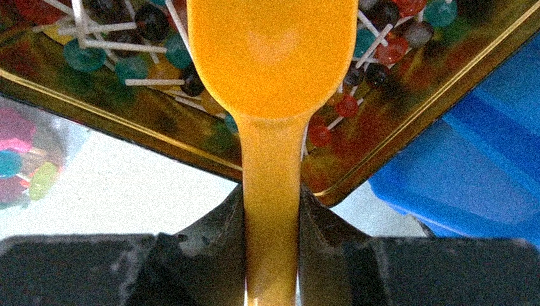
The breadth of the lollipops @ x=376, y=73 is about 0.013 metres.
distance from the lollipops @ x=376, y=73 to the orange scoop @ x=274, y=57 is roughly 0.079 metres
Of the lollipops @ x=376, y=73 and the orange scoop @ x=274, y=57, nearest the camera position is the orange scoop.
